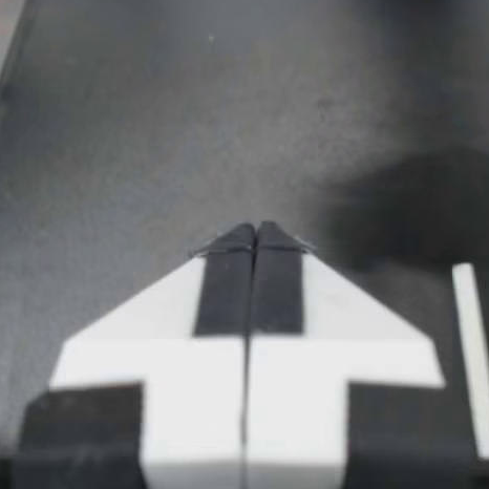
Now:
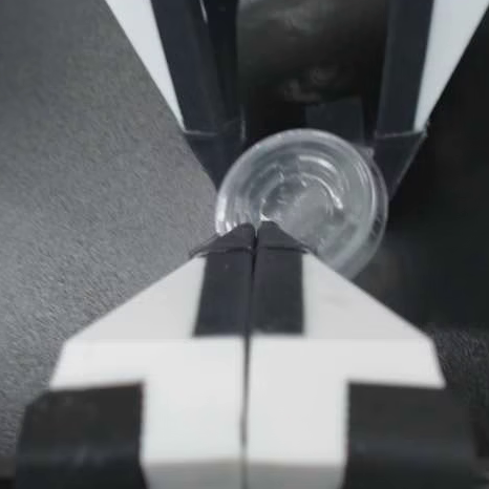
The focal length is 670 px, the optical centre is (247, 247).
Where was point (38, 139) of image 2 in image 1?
[80, 244]
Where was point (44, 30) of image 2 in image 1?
[90, 179]
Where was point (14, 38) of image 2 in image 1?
[69, 180]
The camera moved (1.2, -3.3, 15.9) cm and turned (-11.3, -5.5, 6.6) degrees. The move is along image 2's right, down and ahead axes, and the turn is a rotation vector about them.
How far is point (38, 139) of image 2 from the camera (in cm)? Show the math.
Match in image 1: (80, 244)
Lens distortion: small
Corrected for the turn = (80, 244) rotated by (11.3, 5.5, -6.6) degrees = (138, 127)
Disparity in x = 138 - 38 = 100 px
Pixels from centre = 138 - 247 = -109 px
Depth = (focal length * move right - pixels from centre * move ahead) / disparity = (670 * 1.2 - (-109) * 15.9) / 100 = (804 - (-1733.1)) / 100 = 2537.1 / 100 = 25.4 cm
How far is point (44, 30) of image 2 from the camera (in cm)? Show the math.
Match in image 1: (90, 179)
Lens distortion: small
Corrected for the turn = (90, 179) rotated by (11.3, 5.5, -6.6) degrees = (137, 59)
Disparity in x = 137 - 44 = 93 px
Pixels from centre = 137 - 247 = -110 px
Depth = (focal length * move right - pixels from centre * move ahead) / disparity = (670 * 1.2 - (-110) * 15.9) / 93 = (804 - (-1749)) / 93 = 2553 / 93 = 27.5 cm
